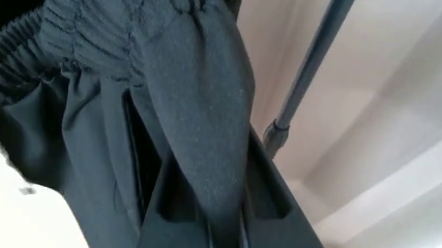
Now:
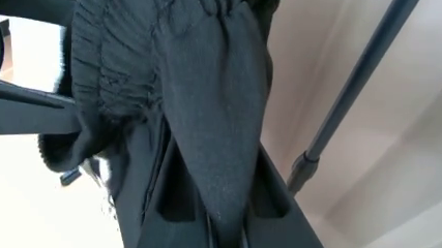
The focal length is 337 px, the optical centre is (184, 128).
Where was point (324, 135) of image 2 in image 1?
[292, 100]
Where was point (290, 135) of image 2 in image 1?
[266, 101]
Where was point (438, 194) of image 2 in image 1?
[413, 151]
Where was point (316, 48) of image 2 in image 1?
[286, 6]
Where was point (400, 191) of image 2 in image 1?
[376, 150]
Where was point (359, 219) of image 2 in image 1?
[338, 180]
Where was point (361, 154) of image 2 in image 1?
[337, 115]
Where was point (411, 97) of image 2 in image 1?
[385, 53]
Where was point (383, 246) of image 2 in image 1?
[362, 204]
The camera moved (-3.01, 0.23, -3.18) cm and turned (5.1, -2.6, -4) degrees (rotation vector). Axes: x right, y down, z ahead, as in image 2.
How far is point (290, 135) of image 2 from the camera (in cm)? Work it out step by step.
Same point in image 1: (266, 101)
Lens distortion: small
Without the rotation = (266, 101) rotated by (-5.1, 2.6, 4) degrees = (283, 137)
Disparity in x = 283 − 290 = -7 px, too small to triangulate
Estimated depth ≈ 92.2 cm
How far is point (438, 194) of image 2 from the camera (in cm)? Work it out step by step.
Same point in image 1: (413, 151)
Lens distortion: too large to triangulate
Estimated depth ≈ 63.5 cm
